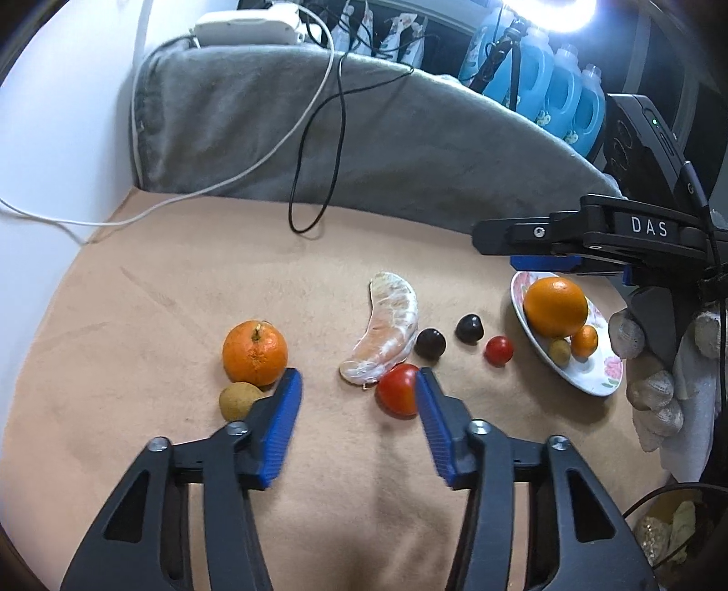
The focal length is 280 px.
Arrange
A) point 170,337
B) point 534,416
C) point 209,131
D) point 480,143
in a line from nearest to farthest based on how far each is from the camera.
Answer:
1. point 170,337
2. point 534,416
3. point 209,131
4. point 480,143

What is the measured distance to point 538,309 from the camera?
0.237 m

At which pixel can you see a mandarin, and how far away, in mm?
[255,359], 149 mm

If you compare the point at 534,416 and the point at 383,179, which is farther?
the point at 383,179

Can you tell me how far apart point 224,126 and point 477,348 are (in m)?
0.342

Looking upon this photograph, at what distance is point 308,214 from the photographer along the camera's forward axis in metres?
0.303

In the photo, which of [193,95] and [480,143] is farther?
[480,143]

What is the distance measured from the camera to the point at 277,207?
0.997ft

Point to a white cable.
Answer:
[156, 207]

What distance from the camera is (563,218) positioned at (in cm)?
9.5

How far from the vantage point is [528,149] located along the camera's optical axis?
270 mm

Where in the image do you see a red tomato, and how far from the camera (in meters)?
(396,391), 0.161 meters

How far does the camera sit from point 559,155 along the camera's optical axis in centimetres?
27.0

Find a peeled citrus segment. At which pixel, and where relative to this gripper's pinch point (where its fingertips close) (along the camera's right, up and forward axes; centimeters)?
(386, 332), offset (2.0, 1.4, 6.2)

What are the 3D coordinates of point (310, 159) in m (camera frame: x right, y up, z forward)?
(-0.054, 0.161, 0.286)

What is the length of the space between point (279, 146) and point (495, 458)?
324 mm

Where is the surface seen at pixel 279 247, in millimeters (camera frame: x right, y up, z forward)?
(-75, 52, 254)

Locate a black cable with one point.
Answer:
(339,121)

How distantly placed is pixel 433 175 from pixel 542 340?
226 millimetres

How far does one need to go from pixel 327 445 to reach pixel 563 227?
0.544 feet

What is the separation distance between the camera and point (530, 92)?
390 mm

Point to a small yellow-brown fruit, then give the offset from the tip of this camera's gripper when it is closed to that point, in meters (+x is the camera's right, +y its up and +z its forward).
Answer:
(236, 400), offset (-0.064, -0.017, 0.002)

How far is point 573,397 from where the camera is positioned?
205mm
